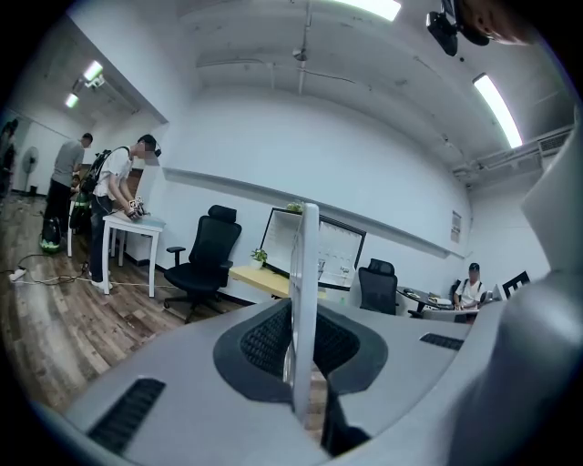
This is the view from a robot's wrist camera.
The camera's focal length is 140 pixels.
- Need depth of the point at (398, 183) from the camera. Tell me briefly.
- Seen from the camera, the point at (398, 183) lies at a depth of 1.55 m.
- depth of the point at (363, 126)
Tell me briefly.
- The estimated depth of the point at (363, 126) from the camera is 1.54 m.
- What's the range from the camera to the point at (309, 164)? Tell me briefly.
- The point at (309, 164) is at a depth of 1.48 m.
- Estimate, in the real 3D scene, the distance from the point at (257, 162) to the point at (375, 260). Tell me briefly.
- Measured in 3D, the distance from the point at (257, 162) to the point at (375, 260) is 1.75 m.
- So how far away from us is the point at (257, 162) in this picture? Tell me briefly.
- The distance between the lens and the point at (257, 162) is 1.45 m.
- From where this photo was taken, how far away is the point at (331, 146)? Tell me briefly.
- The point at (331, 146) has a depth from the camera of 1.50 m.
